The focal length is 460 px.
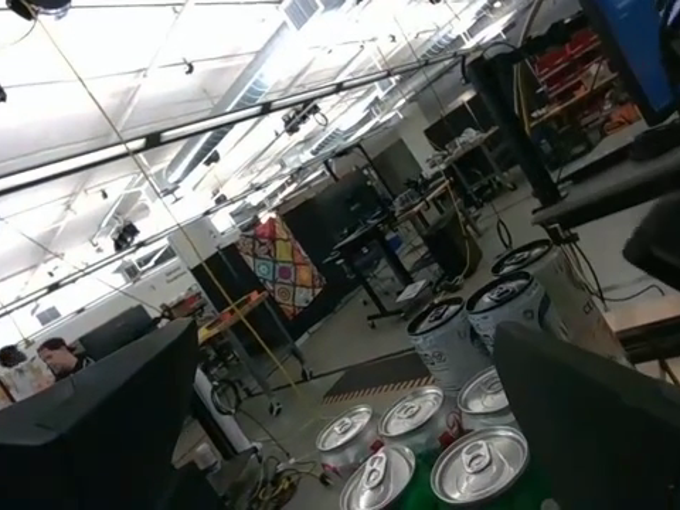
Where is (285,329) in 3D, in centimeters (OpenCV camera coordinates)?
(-57.9, 78.0, 477.9)

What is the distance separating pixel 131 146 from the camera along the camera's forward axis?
303.8 cm

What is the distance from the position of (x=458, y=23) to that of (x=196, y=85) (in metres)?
2.955

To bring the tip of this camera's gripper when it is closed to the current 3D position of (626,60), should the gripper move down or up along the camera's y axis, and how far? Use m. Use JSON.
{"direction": "up", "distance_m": 0.359}

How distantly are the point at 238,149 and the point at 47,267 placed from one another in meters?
2.311

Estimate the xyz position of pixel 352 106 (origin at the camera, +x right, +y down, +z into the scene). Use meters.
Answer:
(0.124, -1.650, 5.150)

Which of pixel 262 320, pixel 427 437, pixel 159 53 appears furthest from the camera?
pixel 262 320

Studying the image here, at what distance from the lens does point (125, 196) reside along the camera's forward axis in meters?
4.717

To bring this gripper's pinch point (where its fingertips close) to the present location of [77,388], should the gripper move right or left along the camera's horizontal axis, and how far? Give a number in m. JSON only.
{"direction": "left", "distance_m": 0.042}

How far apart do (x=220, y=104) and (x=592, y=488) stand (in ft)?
15.199

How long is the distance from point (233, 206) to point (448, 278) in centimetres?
241.0

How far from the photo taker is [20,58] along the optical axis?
2.614 m

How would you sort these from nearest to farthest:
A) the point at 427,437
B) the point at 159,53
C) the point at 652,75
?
the point at 427,437
the point at 652,75
the point at 159,53

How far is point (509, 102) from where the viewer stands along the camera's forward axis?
3.607 ft

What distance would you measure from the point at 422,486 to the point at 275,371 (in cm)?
445.2

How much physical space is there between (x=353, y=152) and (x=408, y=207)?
3.082ft

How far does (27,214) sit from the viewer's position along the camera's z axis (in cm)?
407.8

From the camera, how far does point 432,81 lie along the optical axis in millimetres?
5239

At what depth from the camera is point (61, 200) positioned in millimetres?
4296

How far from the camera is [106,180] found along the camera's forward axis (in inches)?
179.87

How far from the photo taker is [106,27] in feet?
9.476

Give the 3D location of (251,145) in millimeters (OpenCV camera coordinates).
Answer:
(-984, -1211, 5019)

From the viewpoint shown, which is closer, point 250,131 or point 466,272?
point 466,272

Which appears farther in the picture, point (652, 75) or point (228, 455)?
point (228, 455)

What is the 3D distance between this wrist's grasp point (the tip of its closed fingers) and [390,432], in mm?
240

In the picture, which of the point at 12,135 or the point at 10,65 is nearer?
the point at 10,65

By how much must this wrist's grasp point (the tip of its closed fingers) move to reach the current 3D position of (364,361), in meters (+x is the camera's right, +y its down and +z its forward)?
(0.202, 0.893, 3.824)
